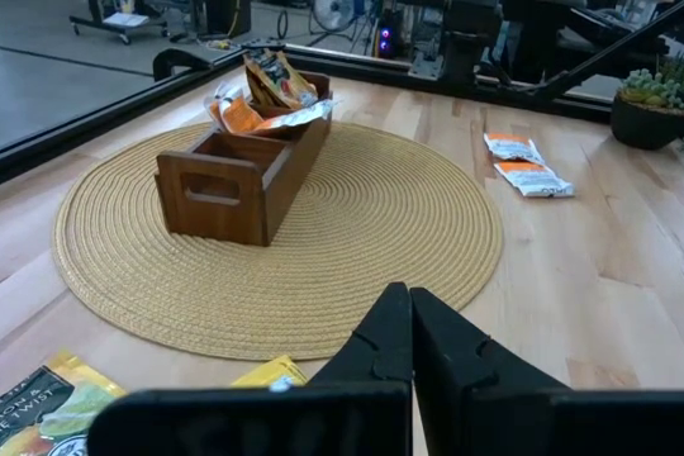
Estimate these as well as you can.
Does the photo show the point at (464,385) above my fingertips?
No.
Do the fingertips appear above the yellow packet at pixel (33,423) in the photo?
Yes.
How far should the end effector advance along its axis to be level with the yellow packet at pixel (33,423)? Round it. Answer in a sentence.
Moving straight along its axis, the tool tip reaches the level of the yellow packet at pixel (33,423) after 5 centimeters.
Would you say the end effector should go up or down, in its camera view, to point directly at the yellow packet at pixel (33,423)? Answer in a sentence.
Judging by the wrist camera, the tool tip reaches alignment with the yellow packet at pixel (33,423) by moving down.
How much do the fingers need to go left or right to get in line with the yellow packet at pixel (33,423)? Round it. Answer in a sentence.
Relative to the jaws, the side-to-side position of the yellow packet at pixel (33,423) is 17 centimeters left.
